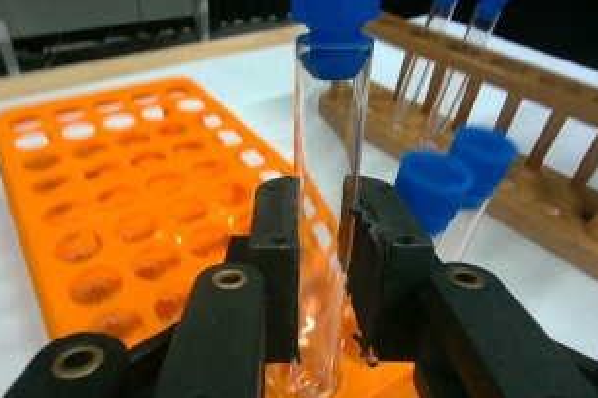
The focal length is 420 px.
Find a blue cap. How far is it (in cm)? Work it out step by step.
Pixel: (433, 184)
Endpoints: (397, 171), (459, 205)
Apparent size = sqrt((459 - 397)^2 + (205 - 171)^2) = 71 px
Physical size ≈ 1.6 cm
Depth = focal length * physical size / apparent size = 420 * 1.6 / 71 = 9.5 cm
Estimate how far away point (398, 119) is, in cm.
33.4
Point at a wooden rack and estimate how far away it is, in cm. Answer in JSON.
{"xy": [587, 223], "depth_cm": 25.4}
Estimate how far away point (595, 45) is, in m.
0.88
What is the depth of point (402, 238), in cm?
7.5
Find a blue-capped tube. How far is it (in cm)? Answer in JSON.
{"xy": [433, 24], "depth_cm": 28.4}
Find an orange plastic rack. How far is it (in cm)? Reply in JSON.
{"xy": [135, 166], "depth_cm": 21.2}
